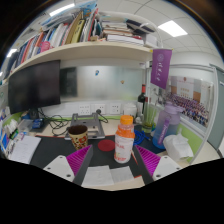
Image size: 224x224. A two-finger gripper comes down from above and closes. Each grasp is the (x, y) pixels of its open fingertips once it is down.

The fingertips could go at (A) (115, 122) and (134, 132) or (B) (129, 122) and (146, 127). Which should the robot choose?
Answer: A

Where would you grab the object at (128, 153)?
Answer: [[114, 125], [137, 128]]

